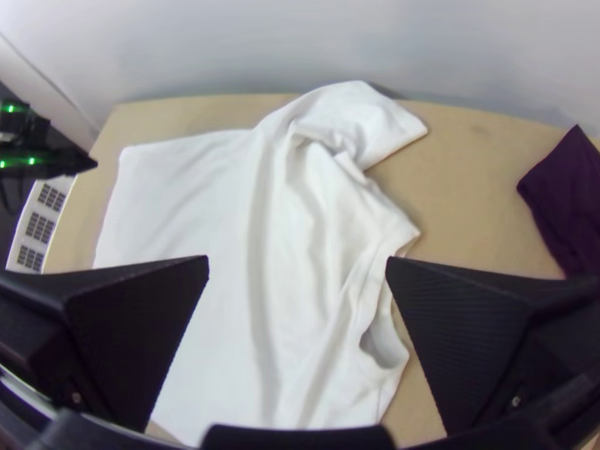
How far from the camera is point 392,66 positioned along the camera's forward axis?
0.388 m

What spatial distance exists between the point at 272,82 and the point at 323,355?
0.469 m

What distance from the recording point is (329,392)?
294mm

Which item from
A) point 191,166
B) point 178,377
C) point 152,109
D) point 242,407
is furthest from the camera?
point 152,109

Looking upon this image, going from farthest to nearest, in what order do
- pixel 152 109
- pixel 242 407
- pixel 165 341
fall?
pixel 152 109
pixel 242 407
pixel 165 341

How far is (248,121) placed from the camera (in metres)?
0.467

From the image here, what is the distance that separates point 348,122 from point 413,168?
0.122 metres

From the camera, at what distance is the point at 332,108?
1.378 ft

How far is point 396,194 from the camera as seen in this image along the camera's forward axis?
1.151 feet

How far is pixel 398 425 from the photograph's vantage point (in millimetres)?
257

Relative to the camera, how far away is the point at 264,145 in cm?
43.6

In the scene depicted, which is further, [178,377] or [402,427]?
[178,377]

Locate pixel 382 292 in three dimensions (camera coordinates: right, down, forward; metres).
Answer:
(0.093, 0.078, 0.310)

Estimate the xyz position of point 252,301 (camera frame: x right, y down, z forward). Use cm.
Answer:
(-6.0, 9.9, 35.5)

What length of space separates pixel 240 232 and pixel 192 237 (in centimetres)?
8.4

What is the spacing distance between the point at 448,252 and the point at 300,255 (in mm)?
182

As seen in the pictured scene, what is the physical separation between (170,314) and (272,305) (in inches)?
10.94

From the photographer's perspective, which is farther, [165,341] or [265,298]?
[265,298]

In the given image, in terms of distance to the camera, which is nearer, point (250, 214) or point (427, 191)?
point (427, 191)

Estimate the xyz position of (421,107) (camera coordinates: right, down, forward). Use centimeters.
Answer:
(18.5, -17.5, 37.9)

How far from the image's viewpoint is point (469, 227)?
307 mm

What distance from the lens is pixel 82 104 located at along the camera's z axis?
2.468 ft

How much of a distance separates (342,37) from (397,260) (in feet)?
1.306
